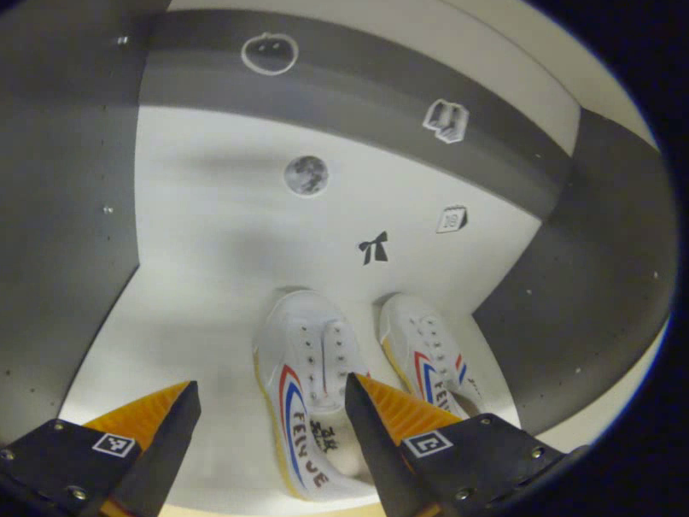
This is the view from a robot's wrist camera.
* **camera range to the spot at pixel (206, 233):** 25 cm
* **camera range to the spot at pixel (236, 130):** 19 cm
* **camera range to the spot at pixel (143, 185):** 20 cm
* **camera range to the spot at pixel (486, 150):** 26 cm
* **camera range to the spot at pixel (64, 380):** 10 cm
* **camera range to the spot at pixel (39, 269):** 8 cm
